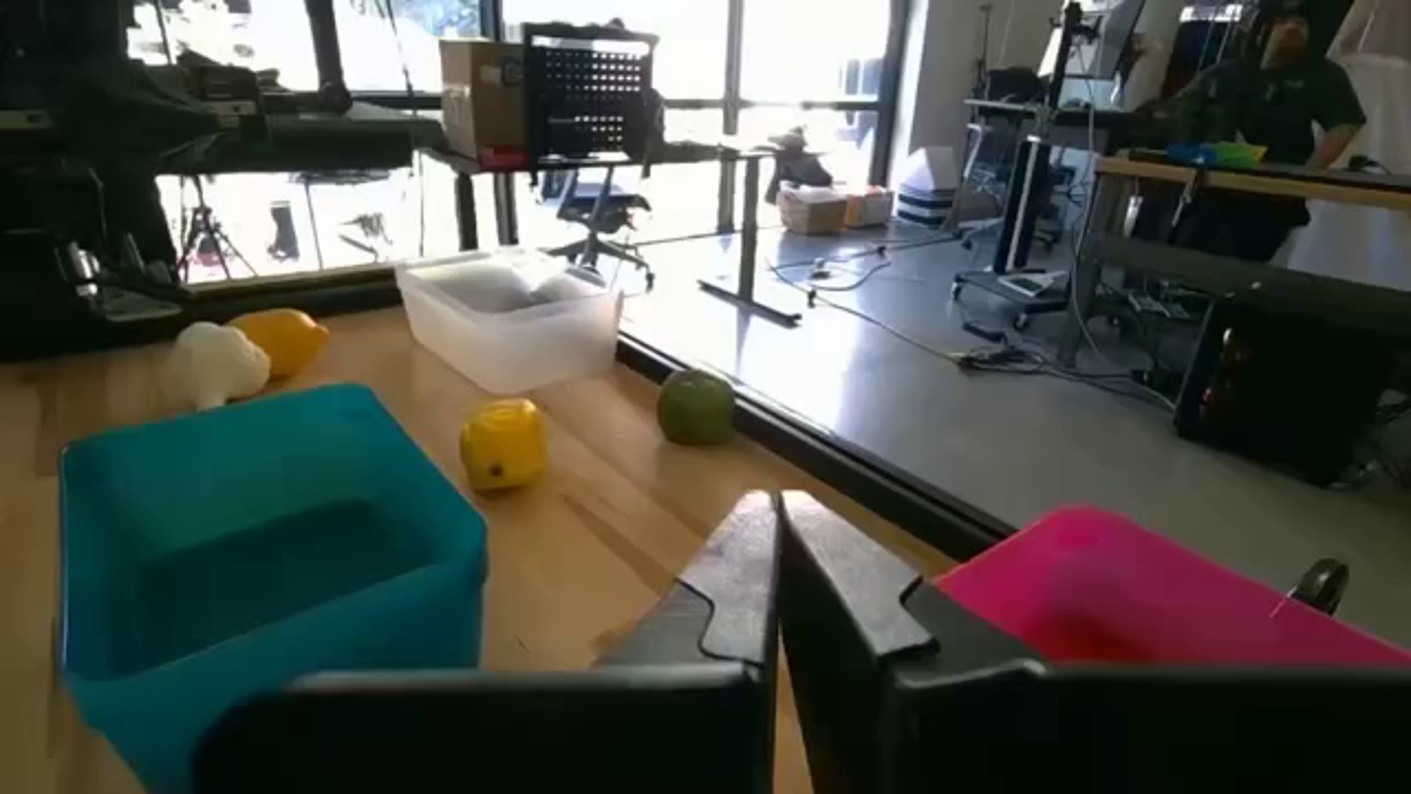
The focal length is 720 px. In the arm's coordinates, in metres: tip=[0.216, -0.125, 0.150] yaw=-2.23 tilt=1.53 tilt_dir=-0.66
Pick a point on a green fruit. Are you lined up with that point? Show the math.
Green fruit: at (693, 404)
Spot straight below the gripper: below the image
Error right in the image ≈ -0.022 m
Error up in the image ≈ 0.331 m
Image right, in the arm's axes = (cos(yaw), sin(yaw)) = (cos(-2.23), sin(-2.23)) = (-0.612, -0.790)
Image up, in the arm's axes = (-sin(yaw), cos(yaw)) = (0.790, -0.612)
Move = error right * image right + error up * image up = -0.022 * (-0.612, -0.790) + 0.331 * (0.790, -0.612) = (0.275, -0.185) m
Goal = tip + move = (0.216, -0.125) + (0.275, -0.185) = (0.491, -0.310) m
Distance to move = sqrt(0.275^2 + (-0.185)^2) = 0.331 m
Lined up (within 0.02 m)? 0.331 >= 0.02, so no
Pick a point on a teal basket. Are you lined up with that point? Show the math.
Teal basket: at (272, 563)
Spot straight below the gripper: below the image
Error right in the image ≈ -0.218 m
Error up in the image ≈ 0.188 m
Image right, in the arm's axes = (cos(yaw), sin(yaw)) = (cos(-2.23), sin(-2.23)) = (-0.612, -0.790)
Image up, in the arm's axes = (-sin(yaw), cos(yaw)) = (0.790, -0.612)
Move = error right * image right + error up * image up = -0.218 * (-0.612, -0.790) + 0.188 * (0.790, -0.612) = (0.282, 0.057) m
Goal = tip + move = (0.216, -0.125) + (0.282, 0.057) = (0.498, -0.068) m
Distance to move = sqrt(0.282^2 + 0.057^2) = 0.288 m
Lined up (within 0.02 m)? 0.288 >= 0.02, so no
